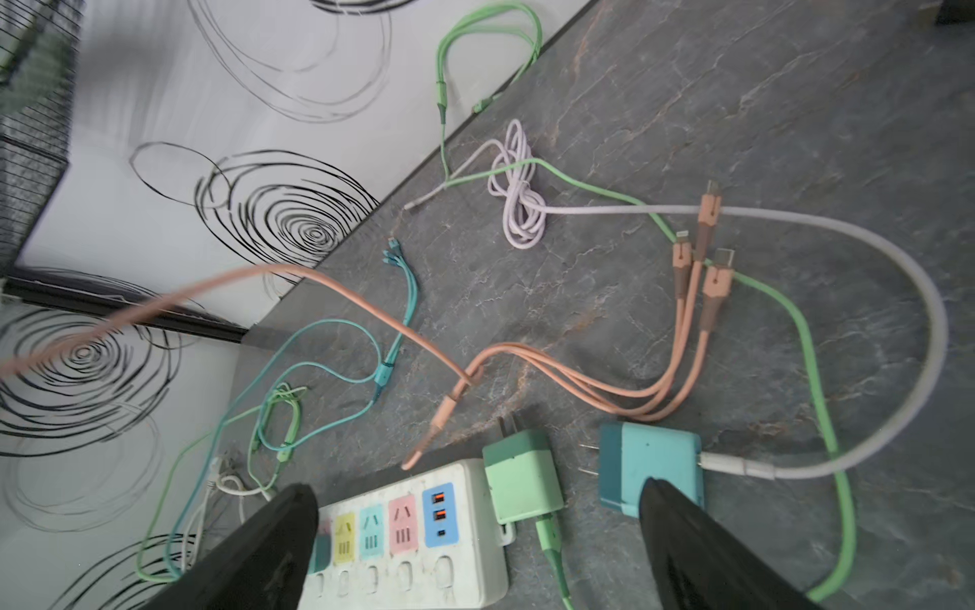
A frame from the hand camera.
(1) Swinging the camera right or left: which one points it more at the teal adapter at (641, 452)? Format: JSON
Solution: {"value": "right"}
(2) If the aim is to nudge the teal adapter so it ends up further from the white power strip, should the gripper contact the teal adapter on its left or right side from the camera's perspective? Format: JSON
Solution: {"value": "left"}
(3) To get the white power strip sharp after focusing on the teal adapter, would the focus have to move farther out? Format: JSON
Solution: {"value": "yes"}
